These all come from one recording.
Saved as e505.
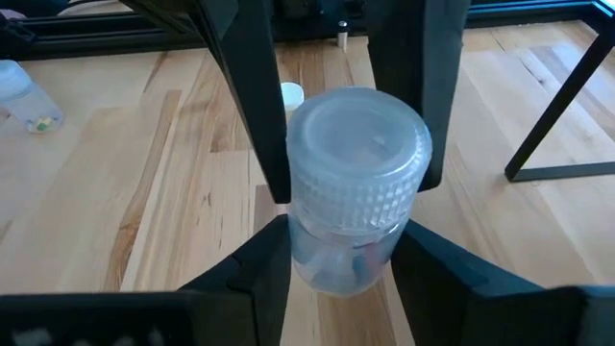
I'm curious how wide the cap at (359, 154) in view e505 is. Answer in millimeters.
about 29 millimeters
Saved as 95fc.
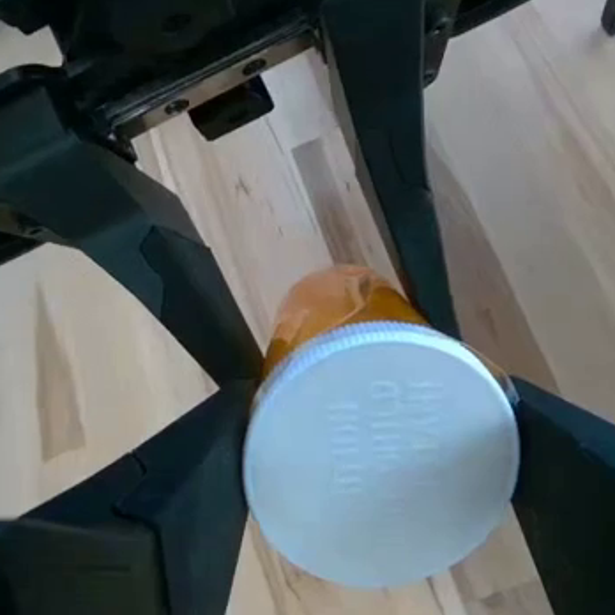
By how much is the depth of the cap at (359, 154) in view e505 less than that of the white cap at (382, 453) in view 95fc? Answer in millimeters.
24 millimeters
